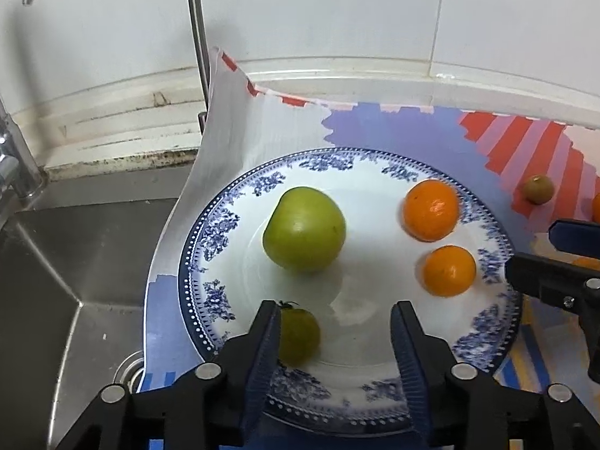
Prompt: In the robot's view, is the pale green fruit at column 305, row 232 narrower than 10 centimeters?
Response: yes

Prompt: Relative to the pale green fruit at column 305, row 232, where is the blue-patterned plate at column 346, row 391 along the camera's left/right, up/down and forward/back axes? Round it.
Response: 2 centimeters right; 8 centimeters down; 3 centimeters back

